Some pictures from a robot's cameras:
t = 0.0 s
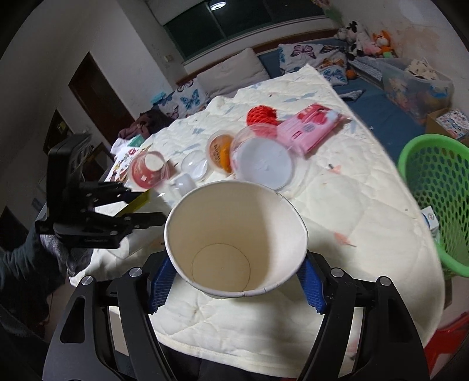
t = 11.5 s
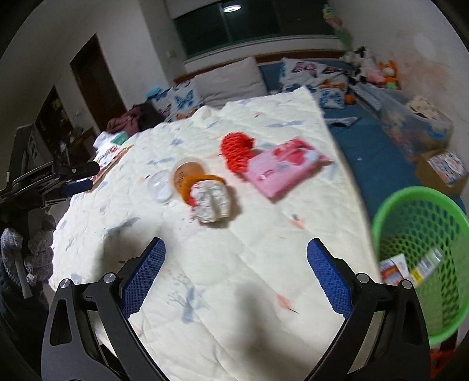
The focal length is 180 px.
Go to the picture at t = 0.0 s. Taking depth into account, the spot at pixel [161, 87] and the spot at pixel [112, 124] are 43.7 inches apart.
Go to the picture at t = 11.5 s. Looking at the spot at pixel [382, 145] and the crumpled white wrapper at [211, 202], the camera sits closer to the crumpled white wrapper at [211, 202].
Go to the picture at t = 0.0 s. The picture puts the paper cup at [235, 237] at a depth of 4.9 inches.
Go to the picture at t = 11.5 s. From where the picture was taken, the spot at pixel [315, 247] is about 3.8 inches away.
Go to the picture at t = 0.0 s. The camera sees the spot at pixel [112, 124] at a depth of 84.5 inches.
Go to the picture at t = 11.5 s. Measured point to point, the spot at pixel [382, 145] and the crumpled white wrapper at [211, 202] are 36.2 inches apart.
